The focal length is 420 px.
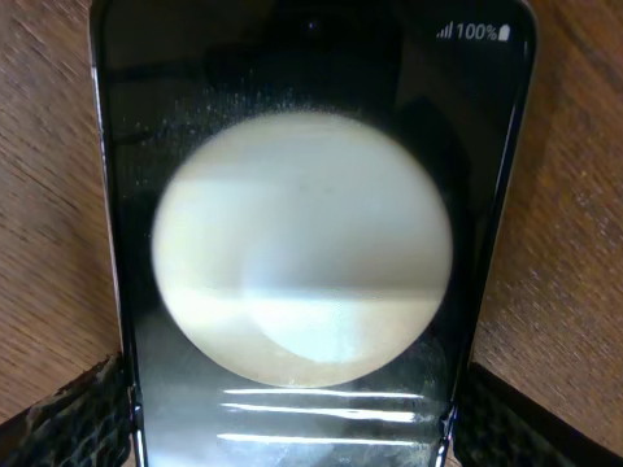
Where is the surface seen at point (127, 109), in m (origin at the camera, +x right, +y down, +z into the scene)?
(-0.033, -0.022, 0.074)

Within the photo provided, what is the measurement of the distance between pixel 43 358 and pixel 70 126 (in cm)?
5.8

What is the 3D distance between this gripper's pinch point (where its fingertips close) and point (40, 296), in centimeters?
6.3

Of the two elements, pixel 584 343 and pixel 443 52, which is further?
pixel 584 343

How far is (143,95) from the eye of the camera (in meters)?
0.07

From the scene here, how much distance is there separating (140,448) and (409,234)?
7.8 cm

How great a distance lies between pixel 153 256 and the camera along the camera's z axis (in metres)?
0.08

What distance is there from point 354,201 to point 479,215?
0.082ft

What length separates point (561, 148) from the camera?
3.43 inches

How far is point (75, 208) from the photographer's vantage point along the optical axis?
90 millimetres

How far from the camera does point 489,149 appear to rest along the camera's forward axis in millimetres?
78

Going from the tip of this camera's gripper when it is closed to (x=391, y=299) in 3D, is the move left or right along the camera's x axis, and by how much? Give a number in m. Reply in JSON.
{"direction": "right", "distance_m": 0.019}

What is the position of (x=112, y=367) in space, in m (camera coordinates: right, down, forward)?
(-0.041, 0.027, 0.084)

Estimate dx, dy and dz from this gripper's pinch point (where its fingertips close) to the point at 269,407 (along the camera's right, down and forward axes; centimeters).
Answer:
(-0.6, 0.4, -0.3)

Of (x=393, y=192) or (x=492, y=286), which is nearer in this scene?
(x=393, y=192)

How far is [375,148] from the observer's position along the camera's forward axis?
0.07 meters

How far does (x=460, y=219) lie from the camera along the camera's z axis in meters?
0.08

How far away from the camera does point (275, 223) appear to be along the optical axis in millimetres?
77

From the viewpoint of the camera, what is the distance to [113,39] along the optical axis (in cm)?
7.1

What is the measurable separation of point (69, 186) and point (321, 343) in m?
0.06

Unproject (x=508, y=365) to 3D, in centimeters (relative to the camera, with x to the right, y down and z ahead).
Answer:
(4.8, 3.2, 10.3)

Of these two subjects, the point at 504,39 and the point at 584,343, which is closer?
the point at 504,39

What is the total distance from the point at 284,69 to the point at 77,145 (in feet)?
0.15
